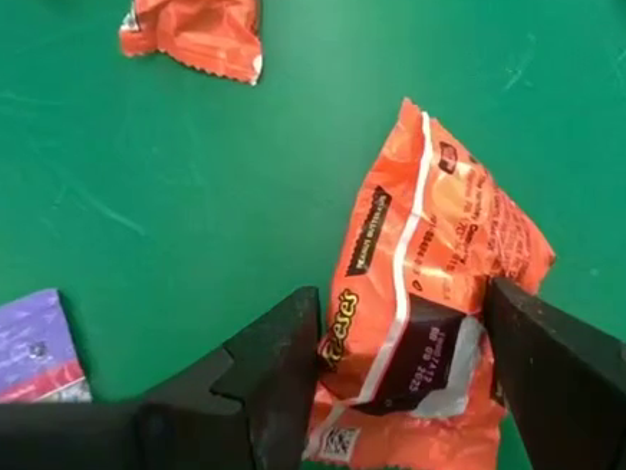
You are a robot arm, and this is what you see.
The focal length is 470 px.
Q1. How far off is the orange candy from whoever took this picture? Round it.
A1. 10 centimeters

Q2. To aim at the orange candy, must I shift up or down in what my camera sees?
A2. up

